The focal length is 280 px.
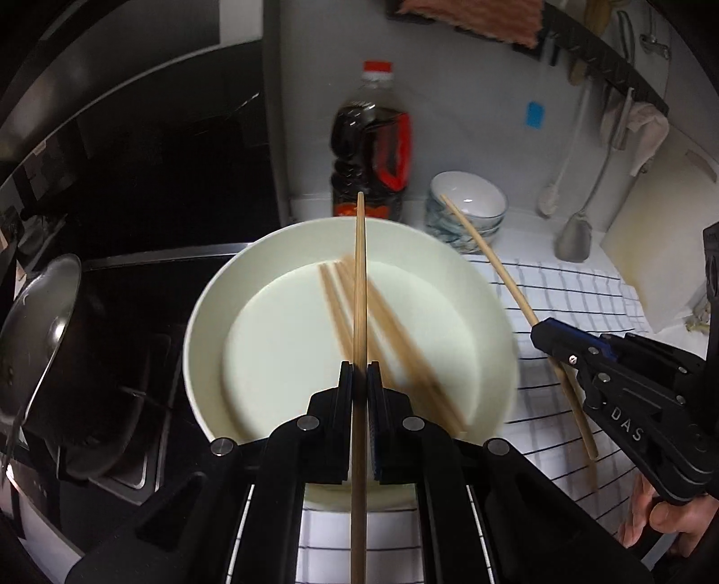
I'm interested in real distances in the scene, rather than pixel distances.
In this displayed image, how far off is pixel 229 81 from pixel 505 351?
0.392 meters

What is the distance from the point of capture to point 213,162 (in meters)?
0.278

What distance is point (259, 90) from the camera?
0.219m

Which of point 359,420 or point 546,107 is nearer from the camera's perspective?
point 359,420

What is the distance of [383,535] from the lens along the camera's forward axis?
172mm

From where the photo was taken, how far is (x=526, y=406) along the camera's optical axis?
252mm

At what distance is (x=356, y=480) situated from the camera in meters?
0.102

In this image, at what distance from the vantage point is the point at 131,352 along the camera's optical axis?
0.214 meters

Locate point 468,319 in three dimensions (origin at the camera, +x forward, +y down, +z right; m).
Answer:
(0.286, 0.021, 0.118)

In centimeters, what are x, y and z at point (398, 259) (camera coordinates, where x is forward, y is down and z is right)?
(32.9, -4.9, 4.6)

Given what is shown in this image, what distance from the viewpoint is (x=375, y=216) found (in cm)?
32.3

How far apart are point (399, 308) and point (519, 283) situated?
8.07 inches

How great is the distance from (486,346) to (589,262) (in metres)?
0.430

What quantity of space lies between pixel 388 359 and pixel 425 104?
0.343m

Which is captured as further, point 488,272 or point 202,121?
point 488,272

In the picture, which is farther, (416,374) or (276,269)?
(276,269)

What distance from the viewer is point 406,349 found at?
265 millimetres

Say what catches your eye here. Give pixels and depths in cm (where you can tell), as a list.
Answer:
- big cream bowl [211, 306]: 23.6 cm
- cutting board [661, 256]
- wooden chopstick [360, 279]
- pan [41, 342]
